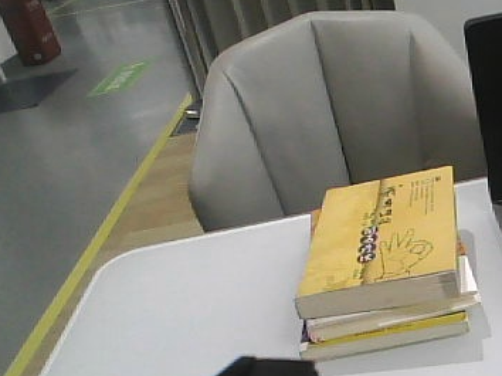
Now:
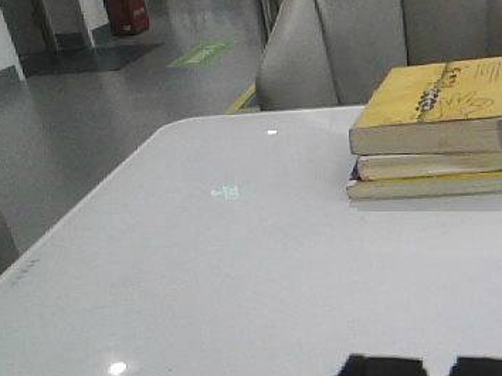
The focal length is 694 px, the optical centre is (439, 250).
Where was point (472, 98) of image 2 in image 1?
[411, 241]
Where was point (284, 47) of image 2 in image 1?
[213, 151]
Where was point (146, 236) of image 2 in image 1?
out of view
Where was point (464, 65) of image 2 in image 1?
[398, 184]
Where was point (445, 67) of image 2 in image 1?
[380, 187]
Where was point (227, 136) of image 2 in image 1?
[169, 276]
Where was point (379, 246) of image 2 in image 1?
out of view
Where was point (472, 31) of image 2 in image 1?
[400, 102]
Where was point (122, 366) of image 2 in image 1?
out of view
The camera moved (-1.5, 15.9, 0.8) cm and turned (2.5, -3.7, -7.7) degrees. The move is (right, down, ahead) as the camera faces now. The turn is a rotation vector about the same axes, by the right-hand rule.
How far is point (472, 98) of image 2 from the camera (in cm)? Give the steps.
Match in image 1: (411, 241)
Lens distortion: small
Without the rotation = (411, 241) rotated by (-2.5, 3.7, 7.7) degrees = (455, 271)
Shift in y = 271 - 98 = 173 px
Pixels from centre = 271 - 250 = 21 px
Depth = (focal length · move down - pixels from centre · move ahead) / shift = (694 · 15.9 - 21 · 0.8) / 173 = (11034.6 - 16.8) / 173 = 11017.8 / 173 = 63.7 cm
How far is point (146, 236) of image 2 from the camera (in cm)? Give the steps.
Match in image 1: out of view, so can't triangulate
Depth ≈ 59.1 cm
